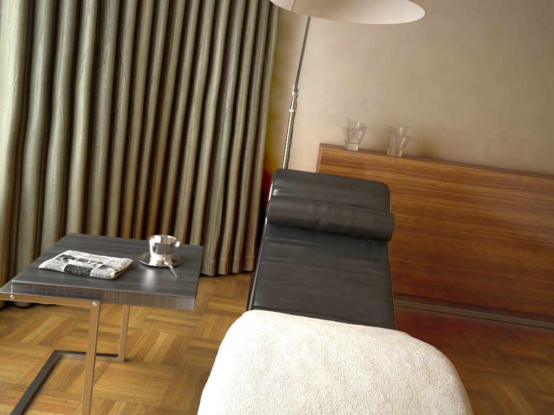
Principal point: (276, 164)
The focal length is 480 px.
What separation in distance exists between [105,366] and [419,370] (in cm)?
128

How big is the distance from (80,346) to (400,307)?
5.96 ft

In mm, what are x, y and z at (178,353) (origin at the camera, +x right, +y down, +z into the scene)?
(-424, 813, 2051)

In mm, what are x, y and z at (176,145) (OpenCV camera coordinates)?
(-569, -110, 2709)

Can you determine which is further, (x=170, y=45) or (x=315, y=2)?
(x=170, y=45)

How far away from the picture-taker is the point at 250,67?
9.46 ft

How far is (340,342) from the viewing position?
126cm

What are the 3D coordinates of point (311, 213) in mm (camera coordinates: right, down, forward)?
(151, 216, 2097)

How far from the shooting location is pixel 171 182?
2743mm

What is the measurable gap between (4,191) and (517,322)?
114 inches

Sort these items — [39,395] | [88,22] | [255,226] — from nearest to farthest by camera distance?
[39,395] < [88,22] < [255,226]

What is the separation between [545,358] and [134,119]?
8.07ft

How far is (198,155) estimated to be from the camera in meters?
2.84

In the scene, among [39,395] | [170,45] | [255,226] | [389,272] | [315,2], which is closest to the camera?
[315,2]

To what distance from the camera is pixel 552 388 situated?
218cm

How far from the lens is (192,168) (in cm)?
279

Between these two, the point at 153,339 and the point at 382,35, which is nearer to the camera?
the point at 153,339

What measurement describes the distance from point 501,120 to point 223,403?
2.80 metres

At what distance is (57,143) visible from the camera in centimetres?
220

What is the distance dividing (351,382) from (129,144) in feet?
5.79

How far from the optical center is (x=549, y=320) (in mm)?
2901

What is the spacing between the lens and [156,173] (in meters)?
2.66

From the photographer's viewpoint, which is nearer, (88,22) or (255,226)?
(88,22)
